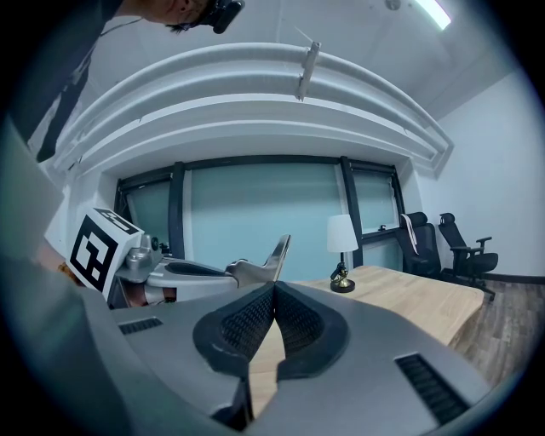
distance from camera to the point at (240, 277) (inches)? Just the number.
6.5
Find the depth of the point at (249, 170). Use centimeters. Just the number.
119.1
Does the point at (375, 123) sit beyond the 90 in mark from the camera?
no
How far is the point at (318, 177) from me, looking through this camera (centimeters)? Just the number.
127.0
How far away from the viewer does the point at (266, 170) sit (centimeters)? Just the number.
121.1
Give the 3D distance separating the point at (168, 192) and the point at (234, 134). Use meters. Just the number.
0.864
